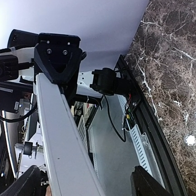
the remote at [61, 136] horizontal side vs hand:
Left
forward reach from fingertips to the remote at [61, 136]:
14 mm
